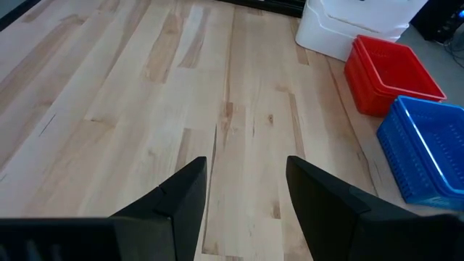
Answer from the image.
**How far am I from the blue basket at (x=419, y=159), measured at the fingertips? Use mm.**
300 millimeters

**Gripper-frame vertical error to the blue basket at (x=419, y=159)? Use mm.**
87 millimeters down

